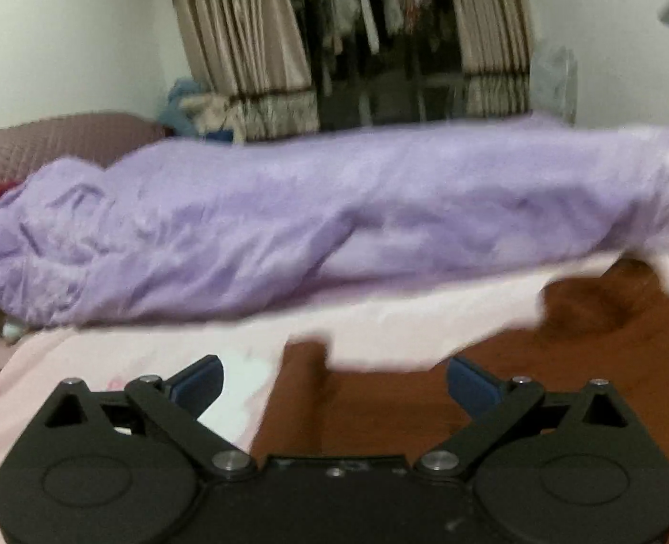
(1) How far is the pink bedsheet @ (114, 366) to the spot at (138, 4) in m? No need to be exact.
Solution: 2.6 metres
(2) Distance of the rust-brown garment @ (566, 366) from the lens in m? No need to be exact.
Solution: 0.2 metres
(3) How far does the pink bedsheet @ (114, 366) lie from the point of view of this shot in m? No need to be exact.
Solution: 0.3 metres
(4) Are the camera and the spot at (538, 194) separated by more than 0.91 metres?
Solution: no
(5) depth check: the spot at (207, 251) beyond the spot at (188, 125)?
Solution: no
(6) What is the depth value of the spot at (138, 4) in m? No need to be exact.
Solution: 1.7 metres
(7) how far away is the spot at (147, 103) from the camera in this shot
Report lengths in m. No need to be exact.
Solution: 1.9 metres
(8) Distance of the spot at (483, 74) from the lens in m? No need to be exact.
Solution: 1.9 metres
